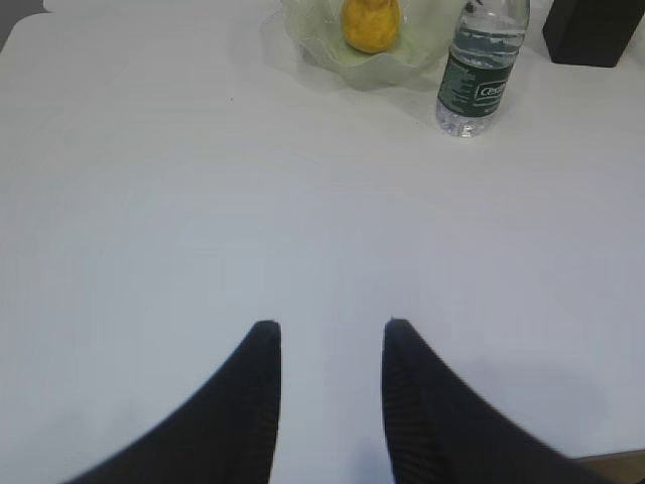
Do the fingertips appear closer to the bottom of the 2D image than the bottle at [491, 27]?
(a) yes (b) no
(a)
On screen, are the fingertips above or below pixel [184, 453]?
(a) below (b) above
(b)
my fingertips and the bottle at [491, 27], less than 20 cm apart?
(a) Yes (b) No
(b)
